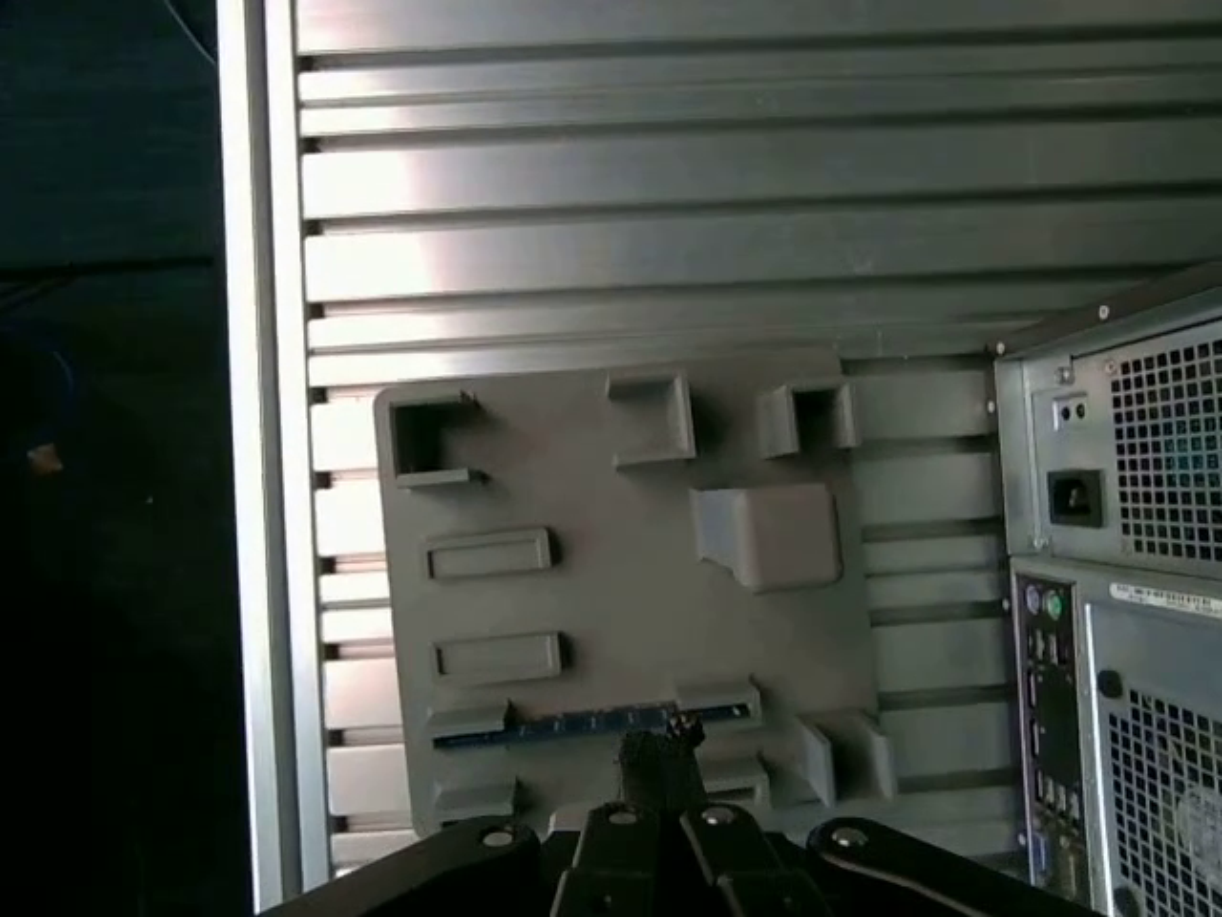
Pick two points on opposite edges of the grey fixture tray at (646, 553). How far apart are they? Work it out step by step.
True size: about 21.5 cm
Edges: (395, 618), (862, 573)
Size in the image = sqrt((862 - 395)^2 + (618 - 573)^2) = 469 px
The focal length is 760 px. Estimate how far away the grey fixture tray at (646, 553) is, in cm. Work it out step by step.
Distance = focal length * true size / size in the image = 760 * 21.5 / 469 = 34.8 cm
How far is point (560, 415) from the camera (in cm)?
34.7
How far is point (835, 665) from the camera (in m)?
0.348
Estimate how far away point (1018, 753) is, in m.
0.355
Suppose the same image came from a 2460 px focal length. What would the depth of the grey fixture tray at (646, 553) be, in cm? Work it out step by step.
Distance = focal length * true size / size in the image = 2460 * 21.5 / 469 = 112.8 cm
